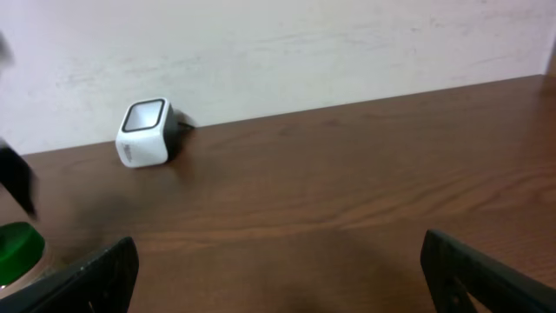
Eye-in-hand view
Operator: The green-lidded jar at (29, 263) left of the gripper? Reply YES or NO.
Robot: YES
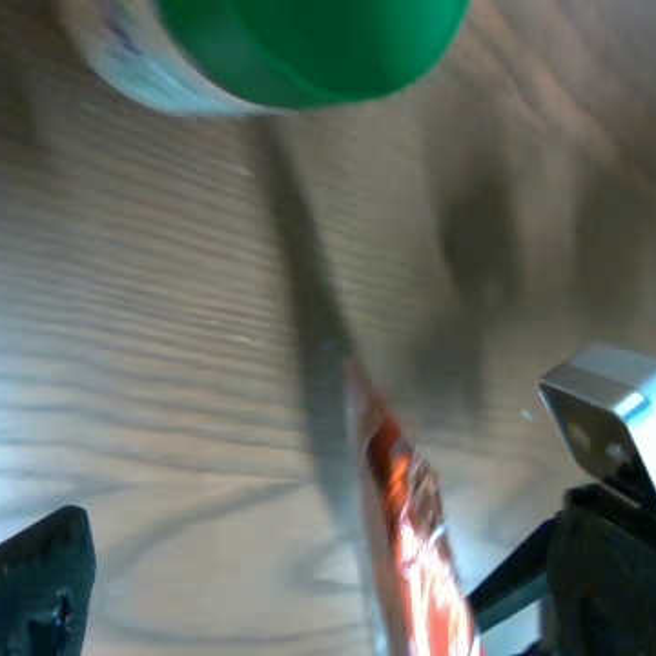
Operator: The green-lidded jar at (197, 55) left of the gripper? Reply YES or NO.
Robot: YES
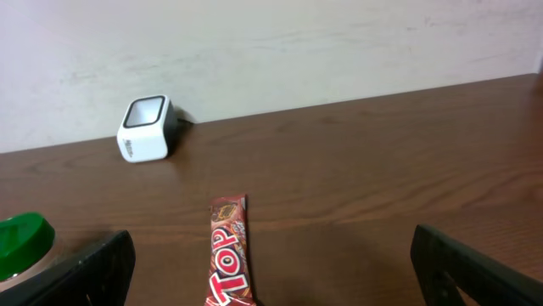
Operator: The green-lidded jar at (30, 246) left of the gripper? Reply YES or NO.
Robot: YES
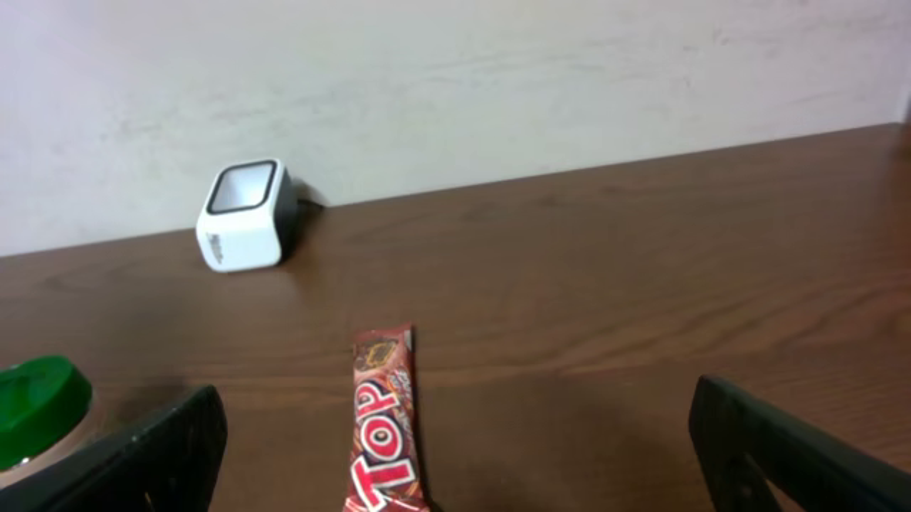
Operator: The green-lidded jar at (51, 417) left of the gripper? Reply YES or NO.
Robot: YES
